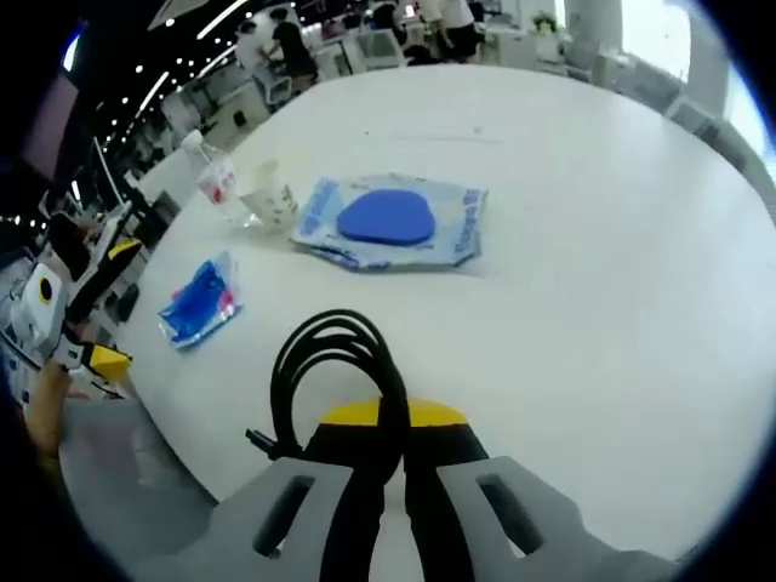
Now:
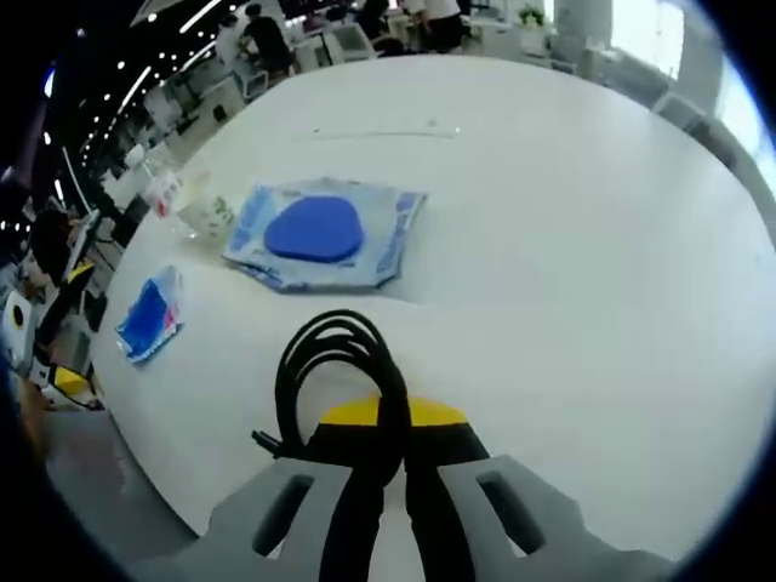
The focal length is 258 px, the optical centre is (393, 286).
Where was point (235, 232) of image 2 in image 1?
[305, 218]
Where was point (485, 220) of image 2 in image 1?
[536, 214]
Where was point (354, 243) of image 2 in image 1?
[429, 229]
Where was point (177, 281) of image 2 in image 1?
[233, 267]
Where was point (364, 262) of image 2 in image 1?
[441, 245]
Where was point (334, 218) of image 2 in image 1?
[405, 208]
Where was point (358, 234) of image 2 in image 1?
[431, 222]
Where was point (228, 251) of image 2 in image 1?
[298, 235]
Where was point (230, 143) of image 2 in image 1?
[274, 142]
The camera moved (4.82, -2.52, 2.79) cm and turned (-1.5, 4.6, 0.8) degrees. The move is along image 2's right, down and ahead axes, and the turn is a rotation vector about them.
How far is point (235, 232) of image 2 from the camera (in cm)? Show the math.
In image 1: (305, 218)
Lens distortion: too large to triangulate
Depth: about 24.7 cm
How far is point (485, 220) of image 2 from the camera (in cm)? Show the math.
In image 1: (536, 214)
Lens distortion: too large to triangulate
Depth: about 22.0 cm
